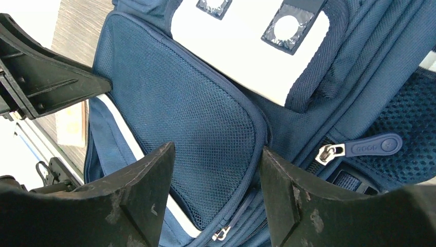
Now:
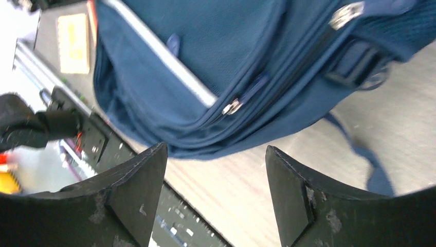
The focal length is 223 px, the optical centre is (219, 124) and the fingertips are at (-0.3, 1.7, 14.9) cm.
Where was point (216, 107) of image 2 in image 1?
[204, 236]
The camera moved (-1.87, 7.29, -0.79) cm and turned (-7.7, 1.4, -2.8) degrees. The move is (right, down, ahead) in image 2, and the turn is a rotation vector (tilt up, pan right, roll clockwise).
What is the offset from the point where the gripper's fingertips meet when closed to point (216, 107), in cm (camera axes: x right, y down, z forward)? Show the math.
Same point in image 1: (204, 236)
Lens distortion: small
Corrected for the turn = (204, 236) rotated by (7.7, -1.4, 2.8) degrees = (195, 200)
Shift in y = 200 - 107 = 93 px
Pixels from centre = 200 - 124 = 76 px
Depth = (focal length * move down - pixels from centre * move ahead) / shift = (223 * 7.29 - 76 * (-0.79)) / 93 = (1625.67 - (-60.04)) / 93 = 1685.71 / 93 = 18.1 cm
Right of the camera = (x - centre x) * depth / focal length = (216 - 219) * 18.1 / 223 = -0.2 cm
Down from the camera = (y - centre y) * depth / focal length = (107 - 124) * 18.1 / 223 = -1.4 cm
From the fingertips = (right, down, depth) - fingertips = (-0.2, -1.4, 18.1) - (-0.3, 1.7, 14.9) = (0.1, -3.1, 3.2) cm
Would closing now pinch that exact spot? no
